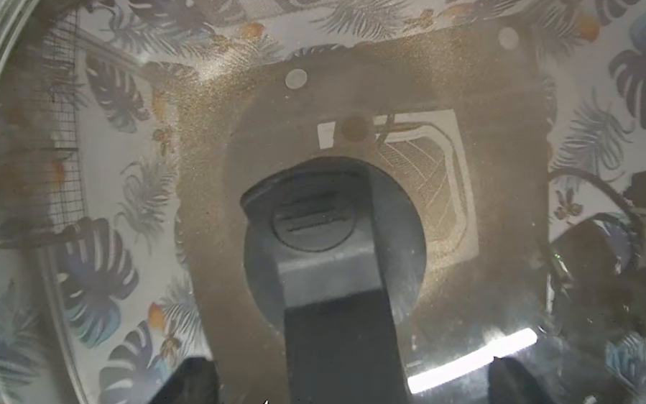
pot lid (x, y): column 195, row 78
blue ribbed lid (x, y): Blue ribbed lid not found.
